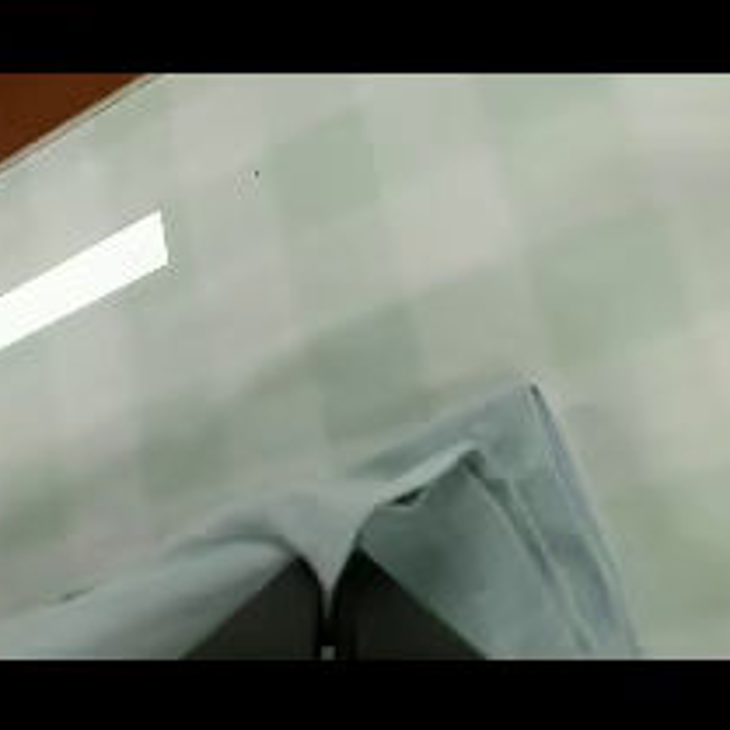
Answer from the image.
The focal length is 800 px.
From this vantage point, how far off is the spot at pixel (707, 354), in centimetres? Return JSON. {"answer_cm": 22.1}
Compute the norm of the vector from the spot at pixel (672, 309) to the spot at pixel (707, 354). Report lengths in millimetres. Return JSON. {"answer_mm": 16}
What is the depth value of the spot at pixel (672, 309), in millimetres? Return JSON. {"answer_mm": 228}
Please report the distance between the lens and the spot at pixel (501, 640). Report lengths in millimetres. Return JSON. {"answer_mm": 222}
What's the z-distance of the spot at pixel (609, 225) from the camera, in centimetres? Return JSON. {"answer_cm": 23.8}
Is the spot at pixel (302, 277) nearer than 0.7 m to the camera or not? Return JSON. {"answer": true}
